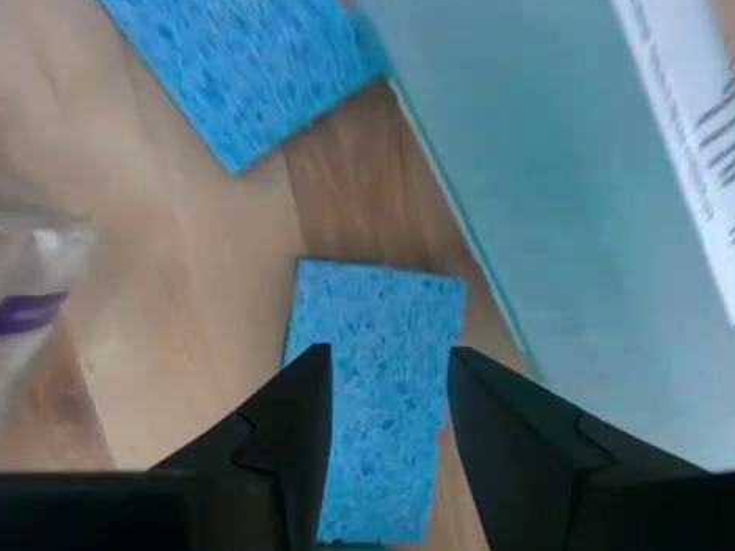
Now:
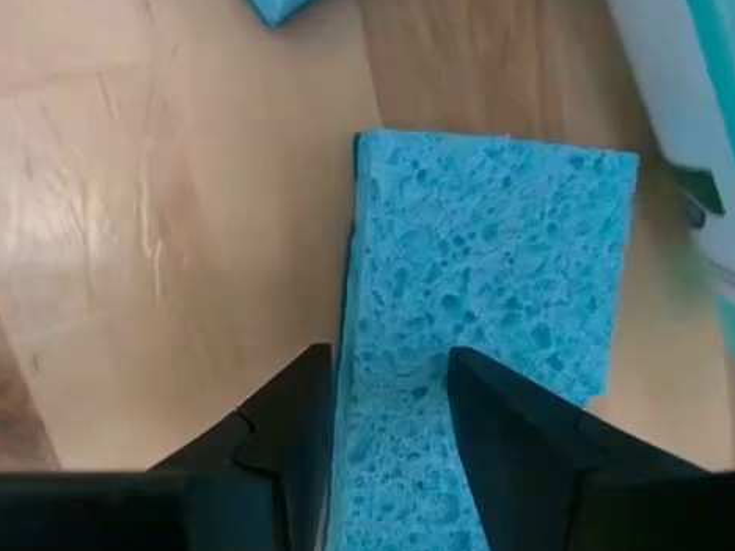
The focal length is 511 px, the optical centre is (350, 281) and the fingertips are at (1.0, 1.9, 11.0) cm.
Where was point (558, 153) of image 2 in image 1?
[414, 278]
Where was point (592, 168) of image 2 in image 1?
[437, 288]
